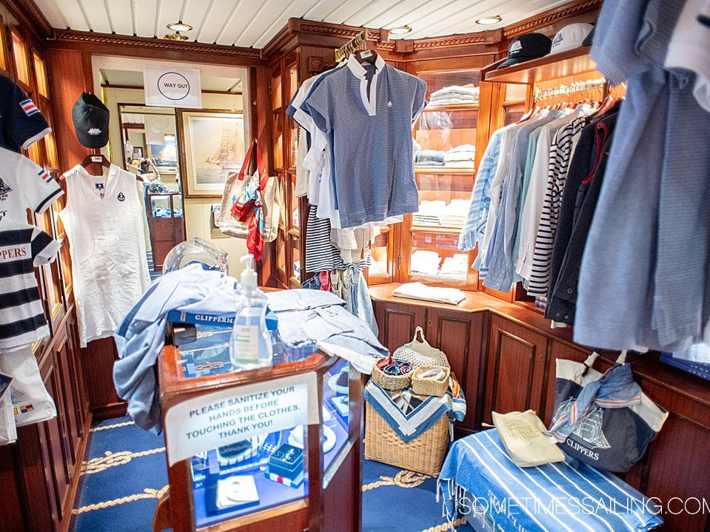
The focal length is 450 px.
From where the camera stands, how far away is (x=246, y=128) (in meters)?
3.36

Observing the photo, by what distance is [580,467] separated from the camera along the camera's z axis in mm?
2133

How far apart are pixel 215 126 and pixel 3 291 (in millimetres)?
3369

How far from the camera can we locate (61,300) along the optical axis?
2494 millimetres

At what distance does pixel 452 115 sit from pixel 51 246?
2.48 metres

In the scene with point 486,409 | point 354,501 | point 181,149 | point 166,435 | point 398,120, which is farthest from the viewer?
point 181,149

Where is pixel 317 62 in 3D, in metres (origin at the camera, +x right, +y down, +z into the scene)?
(-0.21, -1.16, 2.55)

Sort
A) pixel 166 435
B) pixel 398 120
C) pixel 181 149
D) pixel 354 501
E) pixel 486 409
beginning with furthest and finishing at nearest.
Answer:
pixel 181 149
pixel 486 409
pixel 398 120
pixel 354 501
pixel 166 435

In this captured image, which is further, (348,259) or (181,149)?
(181,149)

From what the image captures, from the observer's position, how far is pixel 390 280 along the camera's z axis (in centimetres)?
332

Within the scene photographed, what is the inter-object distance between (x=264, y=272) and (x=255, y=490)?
7.73 ft

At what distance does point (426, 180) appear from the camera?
10.6ft

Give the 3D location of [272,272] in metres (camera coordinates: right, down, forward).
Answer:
(-0.65, 0.05, 3.48)

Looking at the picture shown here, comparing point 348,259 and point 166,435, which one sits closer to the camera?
point 166,435

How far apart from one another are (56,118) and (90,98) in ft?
1.21

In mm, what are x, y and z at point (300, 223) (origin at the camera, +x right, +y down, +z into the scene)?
(-338, -267, 2775)

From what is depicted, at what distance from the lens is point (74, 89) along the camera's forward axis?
9.12 feet

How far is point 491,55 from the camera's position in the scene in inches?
111

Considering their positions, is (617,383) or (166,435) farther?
(617,383)

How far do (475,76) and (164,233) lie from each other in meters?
3.24

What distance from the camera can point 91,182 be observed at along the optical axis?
2738mm

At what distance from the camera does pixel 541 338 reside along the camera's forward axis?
2496 millimetres

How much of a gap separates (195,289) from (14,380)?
0.90 metres
